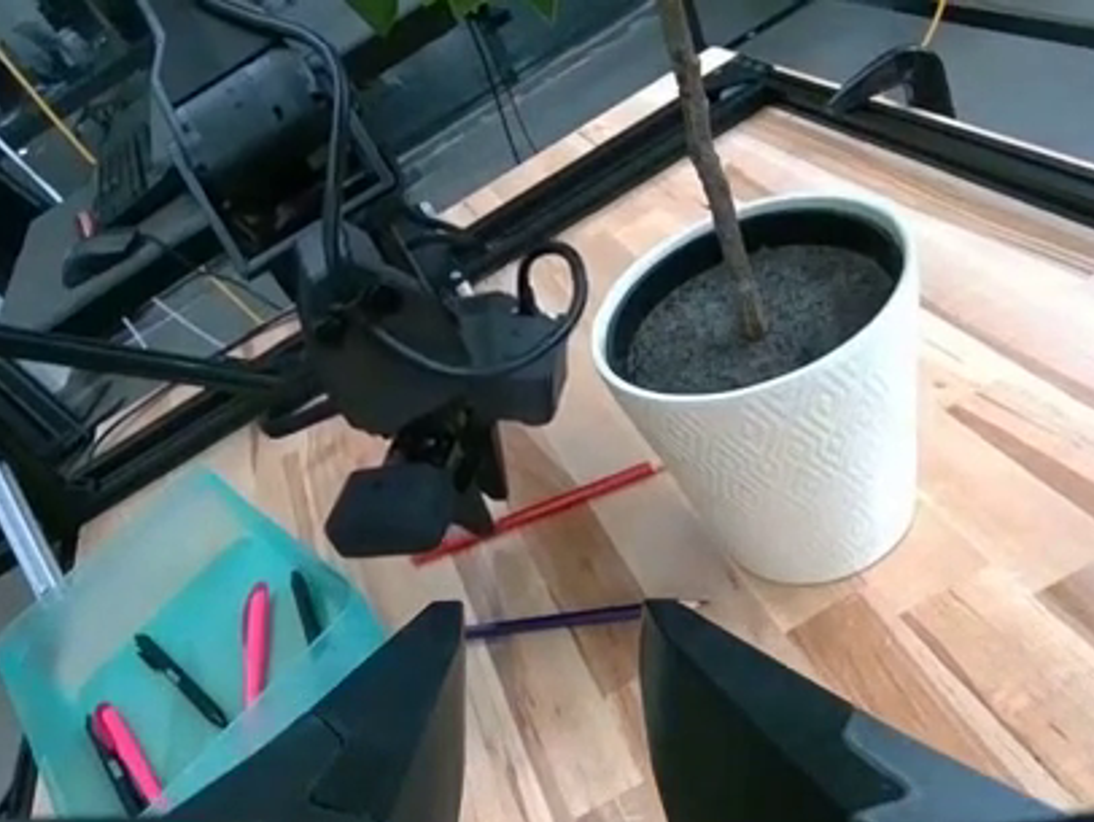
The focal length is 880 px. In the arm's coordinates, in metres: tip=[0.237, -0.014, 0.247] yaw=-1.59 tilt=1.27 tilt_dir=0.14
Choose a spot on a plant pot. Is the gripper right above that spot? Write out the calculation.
Plant pot: pixel (790, 454)
Going straight down, the gripper lands: below the picture
Offset right in the picture ≈ 0.043 m
Offset up in the picture ≈ 0.195 m
Picture right, in the arm's axes = (cos(yaw), sin(yaw)) = (cos(-1.59), sin(-1.59)) = (-0.019, -1.000)
Picture up, in the arm's axes = (-sin(yaw), cos(yaw)) = (1.000, -0.019)
Move = offset right * picture right + offset up * picture up = 0.043 * (-0.019, -1.000) + 0.195 * (1.000, -0.019) = (0.194, -0.047) m
Target = tip + move = (0.237, -0.014) + (0.194, -0.047) = (0.431, -0.061) m
Length of the move = sqrt(0.194^2 + (-0.047)^2) = 0.200 m
Lined up (within 0.02 m)? 0.200 >= 0.02, so no
